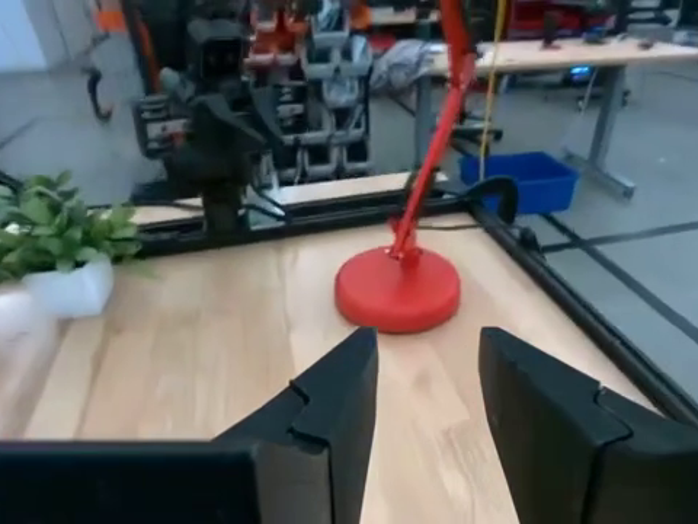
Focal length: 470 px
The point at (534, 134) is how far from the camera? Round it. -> About 11 feet.
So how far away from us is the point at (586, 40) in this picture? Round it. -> About 9 feet.
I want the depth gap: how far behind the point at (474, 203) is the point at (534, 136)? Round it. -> About 8 feet.
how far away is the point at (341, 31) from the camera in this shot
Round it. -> About 6 feet.
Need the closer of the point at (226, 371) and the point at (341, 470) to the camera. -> The point at (341, 470).
